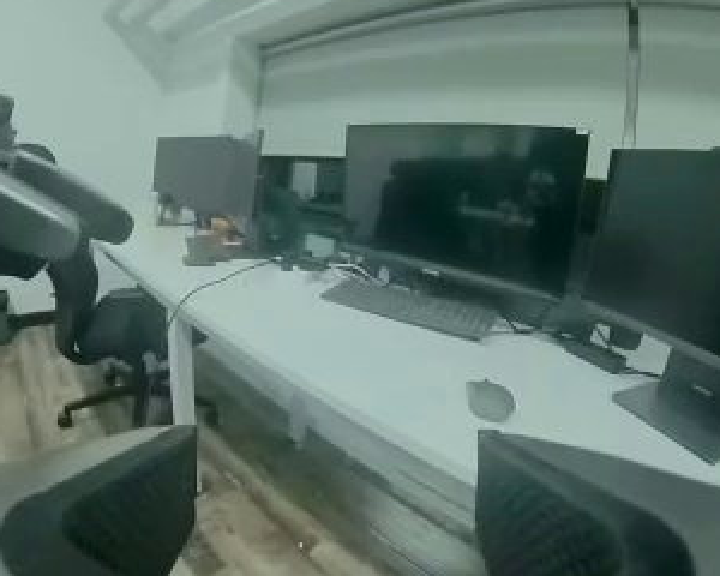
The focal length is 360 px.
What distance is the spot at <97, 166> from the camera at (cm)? 189.3 centimetres
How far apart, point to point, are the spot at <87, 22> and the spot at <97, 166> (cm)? 95.7 centimetres
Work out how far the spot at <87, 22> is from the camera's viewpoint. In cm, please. 156.5 centimetres
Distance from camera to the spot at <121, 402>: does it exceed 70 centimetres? yep
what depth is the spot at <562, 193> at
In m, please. 0.673 metres
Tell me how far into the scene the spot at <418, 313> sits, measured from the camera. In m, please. 0.835 metres
